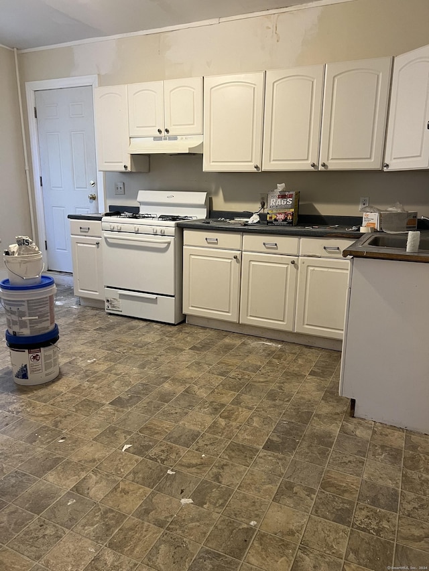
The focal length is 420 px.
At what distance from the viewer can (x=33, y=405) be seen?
230 centimetres

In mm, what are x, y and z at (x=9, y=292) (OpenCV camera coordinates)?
(-1180, 42, 2385)

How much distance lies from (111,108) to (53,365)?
251 cm

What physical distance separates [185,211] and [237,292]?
1.09m

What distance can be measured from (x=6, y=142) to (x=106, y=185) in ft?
4.33

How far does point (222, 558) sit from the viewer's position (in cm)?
137

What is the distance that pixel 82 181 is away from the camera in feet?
15.2

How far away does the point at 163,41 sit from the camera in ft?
12.7

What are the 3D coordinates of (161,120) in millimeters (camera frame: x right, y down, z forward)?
(-466, -1460, 3678)

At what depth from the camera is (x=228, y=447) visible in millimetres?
1967

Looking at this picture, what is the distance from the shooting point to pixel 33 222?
505 cm

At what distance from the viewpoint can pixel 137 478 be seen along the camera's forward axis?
5.72 feet

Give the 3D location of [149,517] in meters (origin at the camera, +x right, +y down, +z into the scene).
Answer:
(-0.24, 0.86, 1.54)

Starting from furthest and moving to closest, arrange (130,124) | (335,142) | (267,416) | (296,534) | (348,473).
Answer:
(130,124), (335,142), (267,416), (348,473), (296,534)

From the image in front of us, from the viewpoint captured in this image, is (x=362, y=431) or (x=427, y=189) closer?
(x=362, y=431)

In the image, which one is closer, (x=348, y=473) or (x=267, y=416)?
(x=348, y=473)

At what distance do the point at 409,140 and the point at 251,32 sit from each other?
167cm

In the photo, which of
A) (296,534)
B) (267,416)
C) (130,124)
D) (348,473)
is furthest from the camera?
(130,124)

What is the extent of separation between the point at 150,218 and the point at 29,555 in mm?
2844

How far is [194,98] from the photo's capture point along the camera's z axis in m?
3.49

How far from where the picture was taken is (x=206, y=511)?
1.57 meters

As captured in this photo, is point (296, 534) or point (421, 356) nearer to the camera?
point (296, 534)

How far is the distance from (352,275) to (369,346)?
1.25ft
